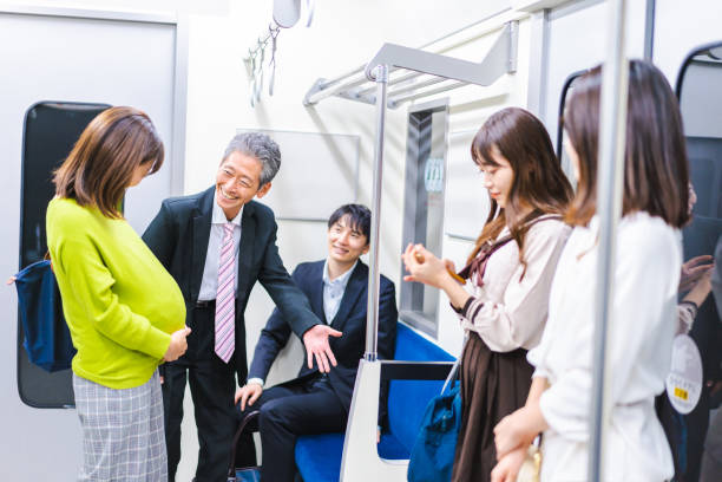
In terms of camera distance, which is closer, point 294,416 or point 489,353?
point 489,353

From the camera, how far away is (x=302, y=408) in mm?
2936

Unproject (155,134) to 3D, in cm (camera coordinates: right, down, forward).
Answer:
(-63, -33, 221)

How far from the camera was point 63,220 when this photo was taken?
2.04 meters

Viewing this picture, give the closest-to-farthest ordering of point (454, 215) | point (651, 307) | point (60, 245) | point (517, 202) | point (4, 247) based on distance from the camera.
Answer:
point (651, 307), point (517, 202), point (60, 245), point (454, 215), point (4, 247)

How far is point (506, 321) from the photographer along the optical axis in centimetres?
156

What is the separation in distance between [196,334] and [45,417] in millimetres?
1104

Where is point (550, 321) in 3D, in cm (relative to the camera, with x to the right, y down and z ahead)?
(32, 14, 121)

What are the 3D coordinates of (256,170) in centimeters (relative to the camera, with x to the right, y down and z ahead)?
(-39, -26, 272)

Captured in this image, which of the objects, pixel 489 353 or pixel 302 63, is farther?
pixel 302 63

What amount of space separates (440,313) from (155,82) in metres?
1.77

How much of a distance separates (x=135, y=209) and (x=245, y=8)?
1.09 metres

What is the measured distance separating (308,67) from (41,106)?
4.10 feet

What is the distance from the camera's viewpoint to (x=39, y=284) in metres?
2.58

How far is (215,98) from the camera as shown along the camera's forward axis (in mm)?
3408

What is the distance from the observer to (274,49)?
2760 millimetres

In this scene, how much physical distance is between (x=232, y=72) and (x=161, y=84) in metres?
0.37

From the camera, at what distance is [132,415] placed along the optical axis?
218 centimetres

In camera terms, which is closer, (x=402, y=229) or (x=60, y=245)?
(x=60, y=245)

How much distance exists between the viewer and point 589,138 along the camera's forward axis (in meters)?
1.15

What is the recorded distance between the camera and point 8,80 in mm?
3307

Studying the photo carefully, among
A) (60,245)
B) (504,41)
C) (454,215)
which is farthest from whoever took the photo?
(454,215)

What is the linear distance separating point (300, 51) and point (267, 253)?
3.52ft
